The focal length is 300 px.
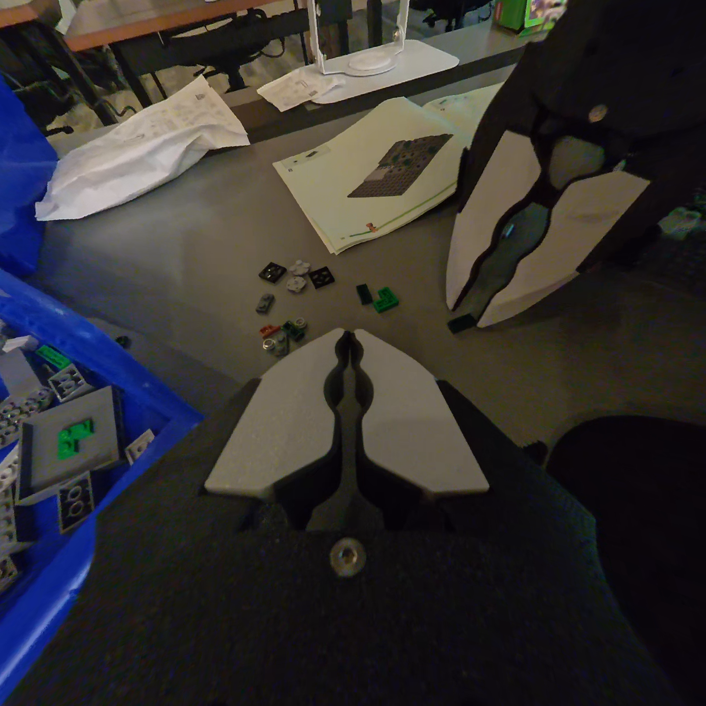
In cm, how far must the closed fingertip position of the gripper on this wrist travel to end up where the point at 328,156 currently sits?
27.0

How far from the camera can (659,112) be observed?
116mm

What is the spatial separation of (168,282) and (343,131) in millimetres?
277

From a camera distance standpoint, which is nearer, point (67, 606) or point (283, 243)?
point (67, 606)

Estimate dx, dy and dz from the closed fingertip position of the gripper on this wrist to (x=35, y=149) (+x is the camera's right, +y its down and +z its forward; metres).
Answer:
(-0.372, -0.231, 0.205)

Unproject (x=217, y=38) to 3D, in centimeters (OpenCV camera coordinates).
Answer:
(-55.0, -127.9, 120.3)

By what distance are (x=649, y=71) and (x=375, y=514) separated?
8.48 inches

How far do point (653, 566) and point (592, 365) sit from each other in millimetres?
97

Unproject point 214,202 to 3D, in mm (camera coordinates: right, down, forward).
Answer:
(-142, -155, 303)

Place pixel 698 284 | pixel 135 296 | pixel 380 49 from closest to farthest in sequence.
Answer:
pixel 698 284
pixel 135 296
pixel 380 49

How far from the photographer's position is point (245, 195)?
303mm

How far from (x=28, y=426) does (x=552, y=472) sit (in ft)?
0.925

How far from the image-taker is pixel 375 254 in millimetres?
238

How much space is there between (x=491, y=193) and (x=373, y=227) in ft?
0.370

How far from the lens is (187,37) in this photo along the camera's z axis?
46.07 inches

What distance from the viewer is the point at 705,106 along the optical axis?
10.9cm

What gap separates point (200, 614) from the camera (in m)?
0.043

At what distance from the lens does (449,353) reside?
184mm

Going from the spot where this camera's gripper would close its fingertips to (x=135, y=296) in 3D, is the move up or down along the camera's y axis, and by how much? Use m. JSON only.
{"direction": "up", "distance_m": 0.036}

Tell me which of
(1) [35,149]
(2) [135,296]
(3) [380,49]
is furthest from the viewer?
(3) [380,49]

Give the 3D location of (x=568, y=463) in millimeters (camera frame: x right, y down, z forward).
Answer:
(99, 51, 137)

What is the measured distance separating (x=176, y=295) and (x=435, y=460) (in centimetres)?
24.2

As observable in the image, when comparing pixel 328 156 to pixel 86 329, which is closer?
pixel 86 329

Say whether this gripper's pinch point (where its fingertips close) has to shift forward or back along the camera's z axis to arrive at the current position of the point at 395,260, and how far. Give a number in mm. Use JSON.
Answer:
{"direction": "forward", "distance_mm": 88}

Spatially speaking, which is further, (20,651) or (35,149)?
(35,149)

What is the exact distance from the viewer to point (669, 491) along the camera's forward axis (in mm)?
123

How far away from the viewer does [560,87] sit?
130 mm
